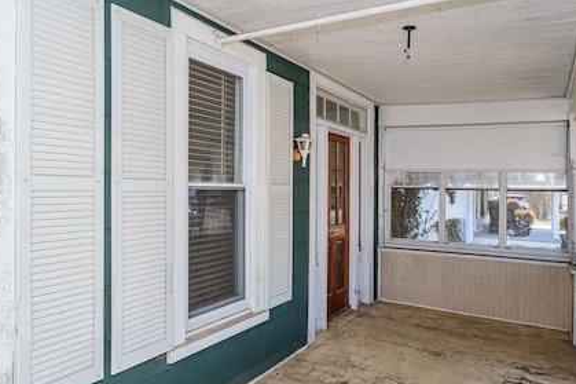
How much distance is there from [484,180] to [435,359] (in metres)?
2.49

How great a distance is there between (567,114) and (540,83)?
2.96 ft

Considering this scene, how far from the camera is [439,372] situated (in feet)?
12.1

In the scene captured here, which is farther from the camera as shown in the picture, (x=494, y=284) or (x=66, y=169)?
(x=494, y=284)

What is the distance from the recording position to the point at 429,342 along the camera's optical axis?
444 cm

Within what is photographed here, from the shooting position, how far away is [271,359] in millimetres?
3721

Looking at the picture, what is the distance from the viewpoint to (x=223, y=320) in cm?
322

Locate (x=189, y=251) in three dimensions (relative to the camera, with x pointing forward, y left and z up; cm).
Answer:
(298, 64, -38)

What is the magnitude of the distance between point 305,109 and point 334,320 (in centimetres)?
239

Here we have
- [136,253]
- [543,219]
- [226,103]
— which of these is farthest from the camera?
[543,219]

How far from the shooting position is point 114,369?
7.86 feet

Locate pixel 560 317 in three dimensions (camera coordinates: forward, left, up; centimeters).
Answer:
(490, -302, -138)

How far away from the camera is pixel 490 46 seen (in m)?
3.37

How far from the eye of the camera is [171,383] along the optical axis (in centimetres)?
276

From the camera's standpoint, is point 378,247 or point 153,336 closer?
point 153,336

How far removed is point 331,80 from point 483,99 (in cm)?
197

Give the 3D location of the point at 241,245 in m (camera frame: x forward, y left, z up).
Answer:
(3.46, 0.35, -0.40)

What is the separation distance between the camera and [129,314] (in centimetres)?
246

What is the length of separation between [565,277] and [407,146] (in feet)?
7.81

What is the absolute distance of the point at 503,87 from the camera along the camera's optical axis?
4638 mm

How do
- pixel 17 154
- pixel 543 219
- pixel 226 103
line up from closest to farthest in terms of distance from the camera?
pixel 17 154 → pixel 226 103 → pixel 543 219

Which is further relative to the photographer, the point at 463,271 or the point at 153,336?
the point at 463,271

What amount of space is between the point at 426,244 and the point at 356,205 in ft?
3.76
